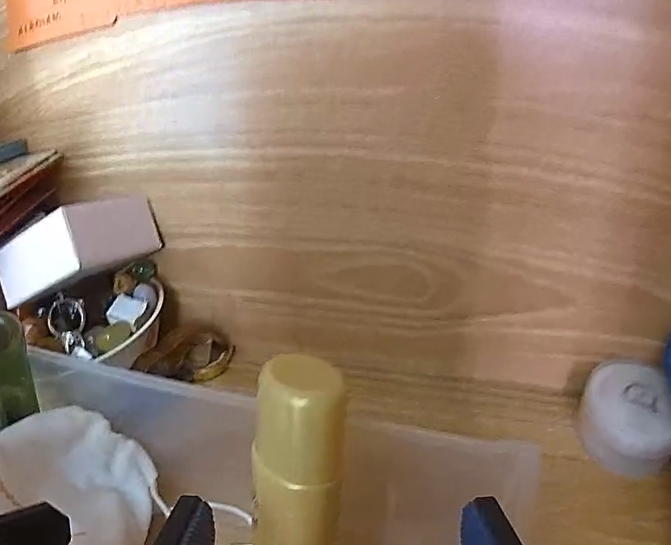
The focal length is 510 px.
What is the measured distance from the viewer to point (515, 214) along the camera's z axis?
244mm

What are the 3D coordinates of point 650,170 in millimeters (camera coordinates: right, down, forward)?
(151, -58, 212)

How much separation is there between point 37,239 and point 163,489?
0.144 m

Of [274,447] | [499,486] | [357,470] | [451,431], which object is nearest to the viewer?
[274,447]

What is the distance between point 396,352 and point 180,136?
17.6 centimetres

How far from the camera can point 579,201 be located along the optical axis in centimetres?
23.1

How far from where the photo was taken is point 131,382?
189 mm

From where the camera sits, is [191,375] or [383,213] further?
[191,375]

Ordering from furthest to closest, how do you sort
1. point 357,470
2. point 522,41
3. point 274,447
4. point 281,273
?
point 281,273 → point 522,41 → point 357,470 → point 274,447

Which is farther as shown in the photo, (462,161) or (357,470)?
(462,161)

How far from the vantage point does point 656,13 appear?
17.7 cm

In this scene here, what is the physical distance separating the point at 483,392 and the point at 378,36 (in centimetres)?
20.4

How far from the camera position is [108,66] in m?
0.256

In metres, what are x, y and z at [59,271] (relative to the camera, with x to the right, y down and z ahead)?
(-0.140, -0.006, 0.234)

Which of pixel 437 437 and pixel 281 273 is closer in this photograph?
pixel 437 437

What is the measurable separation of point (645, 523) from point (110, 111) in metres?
0.365

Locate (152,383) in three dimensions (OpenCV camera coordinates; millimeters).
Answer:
(-72, 41, 187)

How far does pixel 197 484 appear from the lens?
8.38 inches

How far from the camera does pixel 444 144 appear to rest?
0.238 m

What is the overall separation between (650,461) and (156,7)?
13.69 inches

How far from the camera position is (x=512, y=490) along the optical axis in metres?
0.142

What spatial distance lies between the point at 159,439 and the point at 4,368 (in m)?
0.076

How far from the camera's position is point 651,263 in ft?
0.759
